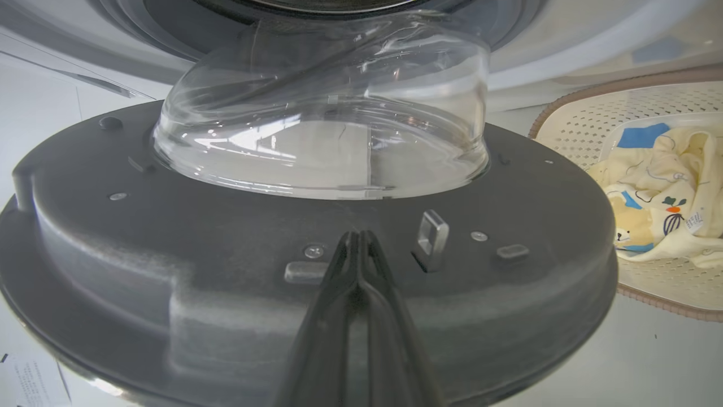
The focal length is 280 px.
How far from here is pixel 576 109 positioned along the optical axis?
383 mm

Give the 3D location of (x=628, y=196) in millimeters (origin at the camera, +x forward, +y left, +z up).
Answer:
(350, -344, 8)

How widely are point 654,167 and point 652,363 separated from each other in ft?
0.956

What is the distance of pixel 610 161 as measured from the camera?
0.429 m

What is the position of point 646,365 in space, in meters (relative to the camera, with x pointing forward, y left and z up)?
(0.395, -0.426, -0.242)

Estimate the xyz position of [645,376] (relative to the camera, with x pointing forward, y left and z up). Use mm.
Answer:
(395, -427, -260)

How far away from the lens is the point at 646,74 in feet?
0.881

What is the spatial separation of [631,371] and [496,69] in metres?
0.500

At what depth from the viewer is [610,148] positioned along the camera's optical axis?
0.434m

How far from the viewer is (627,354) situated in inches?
16.50

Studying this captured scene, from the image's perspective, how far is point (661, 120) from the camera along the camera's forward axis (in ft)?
1.164

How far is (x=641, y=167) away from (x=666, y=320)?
0.221 meters

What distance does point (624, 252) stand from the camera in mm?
356

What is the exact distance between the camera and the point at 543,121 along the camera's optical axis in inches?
15.97

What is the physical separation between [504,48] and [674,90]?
0.600 ft

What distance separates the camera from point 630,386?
414 mm

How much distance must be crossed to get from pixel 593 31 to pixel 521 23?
0.057 m
